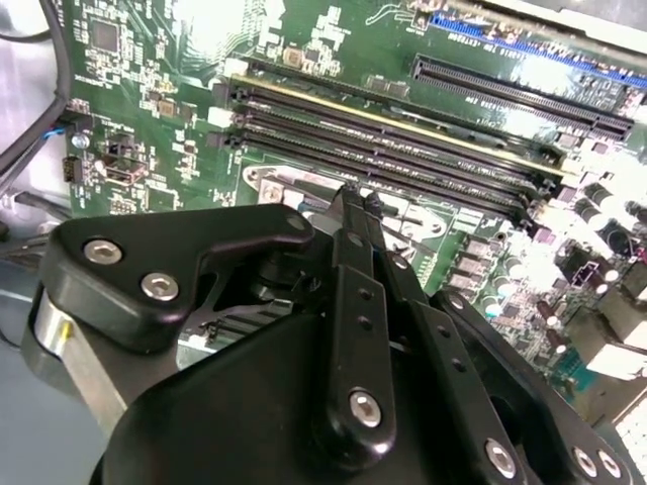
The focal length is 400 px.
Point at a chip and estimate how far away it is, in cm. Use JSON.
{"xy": [104, 34], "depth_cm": 17.2}
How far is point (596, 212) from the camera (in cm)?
17.9
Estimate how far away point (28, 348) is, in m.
0.080
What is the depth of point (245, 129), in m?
0.182
